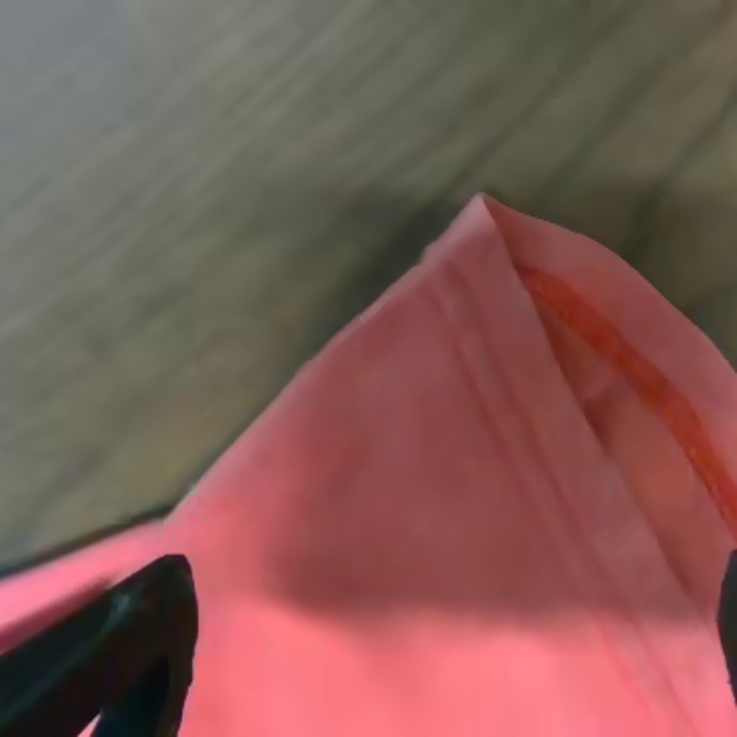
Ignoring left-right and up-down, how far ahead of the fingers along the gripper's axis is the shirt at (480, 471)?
Approx. 5.0 centimeters.

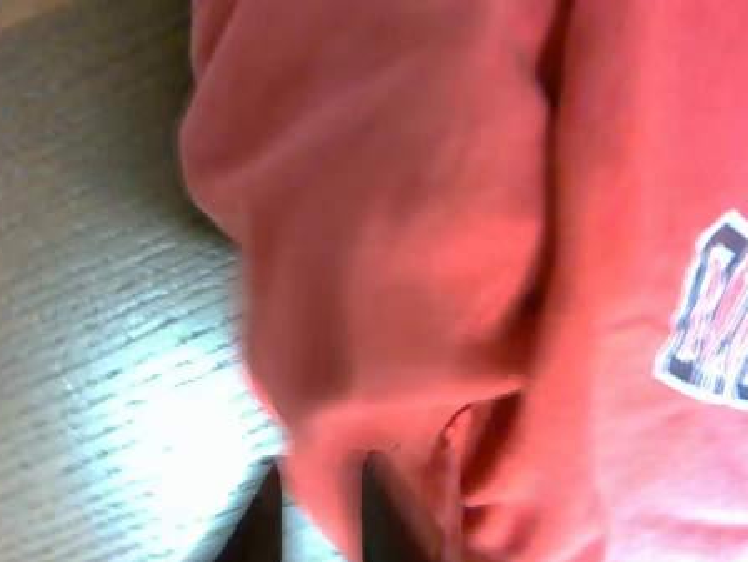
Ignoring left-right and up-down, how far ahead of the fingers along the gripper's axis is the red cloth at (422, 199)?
Approx. 4.3 centimeters.

